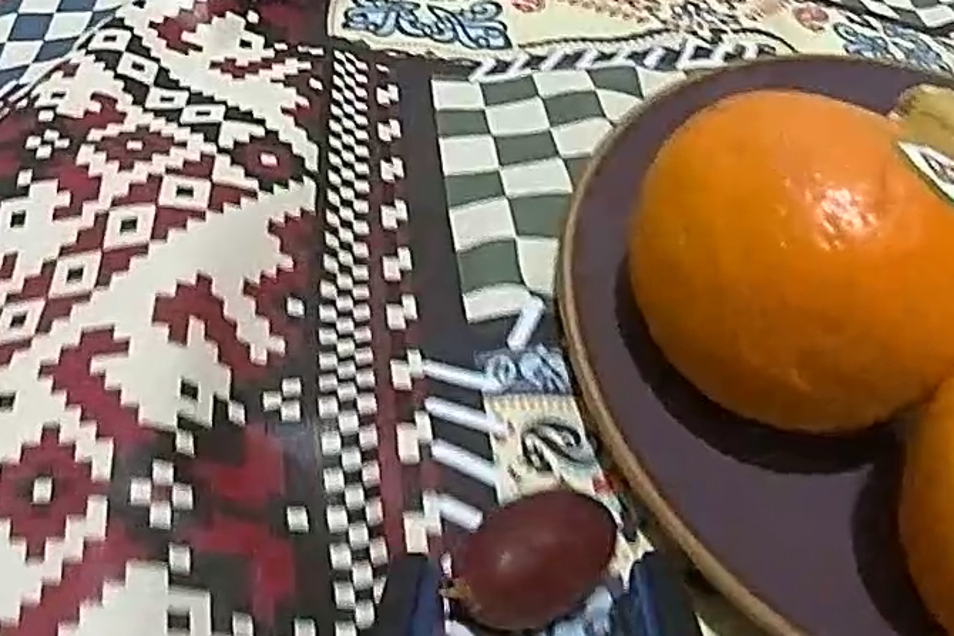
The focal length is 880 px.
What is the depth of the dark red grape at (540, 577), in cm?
13.2
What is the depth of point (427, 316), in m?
0.168
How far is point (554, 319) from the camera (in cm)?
16.8
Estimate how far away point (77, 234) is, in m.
0.150
